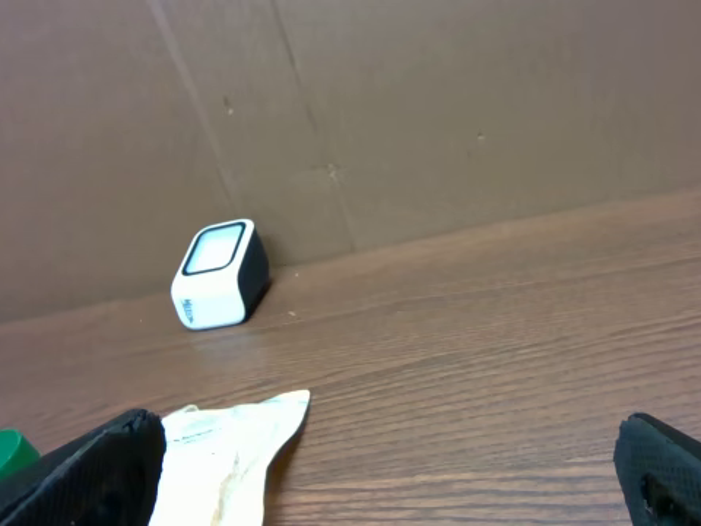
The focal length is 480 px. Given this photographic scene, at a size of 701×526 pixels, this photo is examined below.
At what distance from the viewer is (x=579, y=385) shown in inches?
12.66

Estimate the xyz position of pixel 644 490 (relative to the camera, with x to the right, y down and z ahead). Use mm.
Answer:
(53, 41, 80)

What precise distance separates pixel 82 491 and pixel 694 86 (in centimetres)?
63.0

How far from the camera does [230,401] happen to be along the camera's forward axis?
1.447 feet

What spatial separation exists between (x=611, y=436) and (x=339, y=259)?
43.1 cm

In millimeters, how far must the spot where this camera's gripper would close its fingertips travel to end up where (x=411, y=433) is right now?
258

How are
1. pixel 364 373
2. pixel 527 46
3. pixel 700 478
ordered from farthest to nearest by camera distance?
pixel 527 46, pixel 364 373, pixel 700 478

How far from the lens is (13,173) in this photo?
729 millimetres

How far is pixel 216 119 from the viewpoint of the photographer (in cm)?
61.7

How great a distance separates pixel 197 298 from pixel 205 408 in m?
0.160

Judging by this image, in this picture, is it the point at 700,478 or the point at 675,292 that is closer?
the point at 700,478

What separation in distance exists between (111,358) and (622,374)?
0.556m

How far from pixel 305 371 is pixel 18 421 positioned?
32.7 centimetres

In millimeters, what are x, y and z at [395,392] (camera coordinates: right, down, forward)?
(36, 103, 378)

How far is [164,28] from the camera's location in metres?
0.578

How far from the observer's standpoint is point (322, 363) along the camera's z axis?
0.446m

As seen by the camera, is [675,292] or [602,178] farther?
[602,178]

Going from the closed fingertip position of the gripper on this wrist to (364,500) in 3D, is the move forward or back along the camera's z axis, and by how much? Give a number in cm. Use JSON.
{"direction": "forward", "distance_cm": 20.5}

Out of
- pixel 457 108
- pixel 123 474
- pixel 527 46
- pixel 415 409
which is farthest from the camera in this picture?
pixel 457 108

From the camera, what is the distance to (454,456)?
305mm

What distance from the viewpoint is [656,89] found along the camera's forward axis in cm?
49.5

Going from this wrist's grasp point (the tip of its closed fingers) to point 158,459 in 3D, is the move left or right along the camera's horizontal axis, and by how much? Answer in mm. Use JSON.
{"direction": "left", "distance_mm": 47}

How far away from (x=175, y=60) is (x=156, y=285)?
34.3 cm

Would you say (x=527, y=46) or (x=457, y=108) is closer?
(x=527, y=46)

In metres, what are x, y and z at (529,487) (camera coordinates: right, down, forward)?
(0.105, 0.131, 0.267)

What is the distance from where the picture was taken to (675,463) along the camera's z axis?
0.071 metres

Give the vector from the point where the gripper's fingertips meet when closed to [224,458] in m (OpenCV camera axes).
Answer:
(-0.093, 0.098, 0.235)
